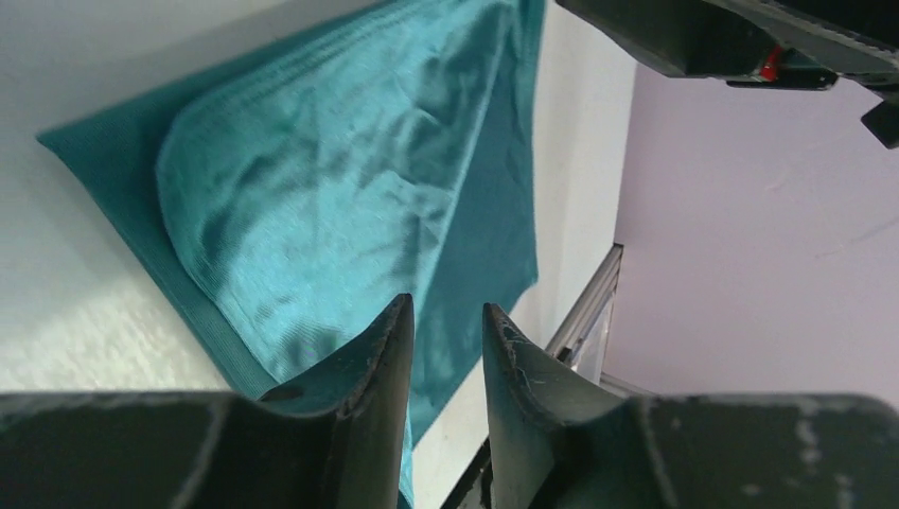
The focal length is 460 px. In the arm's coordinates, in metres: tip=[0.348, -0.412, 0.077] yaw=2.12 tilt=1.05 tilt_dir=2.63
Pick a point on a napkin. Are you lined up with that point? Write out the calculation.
Napkin: at (318, 192)
Where the gripper would land if it went straight down: (320, 266)
Offset right in the image: about 0.003 m
Offset up in the image: about 0.030 m
Image right, in the arm's axes = (cos(yaw), sin(yaw)) = (cos(2.12), sin(2.12)) = (-0.522, 0.853)
Image up, in the arm's axes = (-sin(yaw), cos(yaw)) = (-0.853, -0.522)
Move = offset right * image right + offset up * image up = 0.003 * (-0.522, 0.853) + 0.030 * (-0.853, -0.522) = (-0.027, -0.013) m
Goal = tip + move = (0.348, -0.412) + (-0.027, -0.013) = (0.321, -0.425) m
Distance to move = sqrt((-0.027)^2 + (-0.013)^2) = 0.030 m
Lined up (within 0.02 m)? 0.030 >= 0.02, so no
